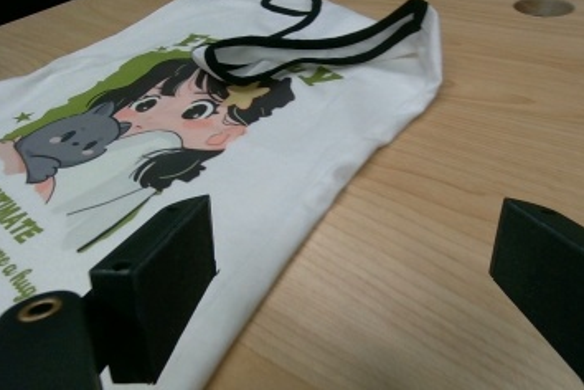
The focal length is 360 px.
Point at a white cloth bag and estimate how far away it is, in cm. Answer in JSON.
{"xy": [345, 68], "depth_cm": 27.2}
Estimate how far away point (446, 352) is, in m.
0.127
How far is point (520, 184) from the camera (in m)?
0.179
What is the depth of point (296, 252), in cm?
16.3
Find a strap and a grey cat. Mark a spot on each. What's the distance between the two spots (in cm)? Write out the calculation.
Strap: pixel (243, 60), depth ≈ 27.0 cm
Grey cat: pixel (68, 142), depth ≈ 23.9 cm
Offset across the image ≈ 12.9 cm
Depth offset = 27.0 - 23.9 = 3.1 cm
Total distance = √(offset across the image² + depth offset²) = √(12.9² + 3.1²) = 13.3 cm
